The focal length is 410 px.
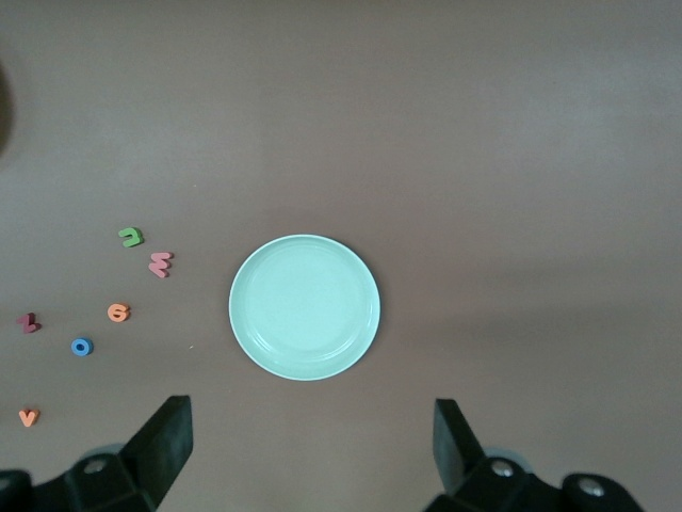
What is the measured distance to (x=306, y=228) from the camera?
54.7 centimetres

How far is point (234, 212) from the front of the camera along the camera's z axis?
54.5cm

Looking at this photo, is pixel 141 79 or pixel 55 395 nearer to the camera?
pixel 141 79

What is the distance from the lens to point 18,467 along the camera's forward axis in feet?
1.99

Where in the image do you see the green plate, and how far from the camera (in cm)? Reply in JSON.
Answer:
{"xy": [306, 308], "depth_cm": 56.2}

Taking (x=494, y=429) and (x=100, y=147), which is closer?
(x=100, y=147)

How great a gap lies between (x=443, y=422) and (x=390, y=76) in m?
0.48

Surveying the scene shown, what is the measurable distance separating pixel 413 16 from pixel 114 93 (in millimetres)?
389

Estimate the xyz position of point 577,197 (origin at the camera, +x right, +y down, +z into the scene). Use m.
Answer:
(0.306, -0.078, 0.537)

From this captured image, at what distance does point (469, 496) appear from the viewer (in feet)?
0.31

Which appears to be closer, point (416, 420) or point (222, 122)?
point (222, 122)

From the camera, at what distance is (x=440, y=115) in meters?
0.52

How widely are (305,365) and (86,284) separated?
32.1cm

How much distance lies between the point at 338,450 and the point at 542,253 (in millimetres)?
400

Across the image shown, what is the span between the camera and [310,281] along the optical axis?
0.56 meters

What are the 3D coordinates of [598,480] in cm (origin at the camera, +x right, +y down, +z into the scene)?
(6.0, 5.3, 9.6)

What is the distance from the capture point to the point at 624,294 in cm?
55.7

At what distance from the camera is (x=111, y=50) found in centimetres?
51.4
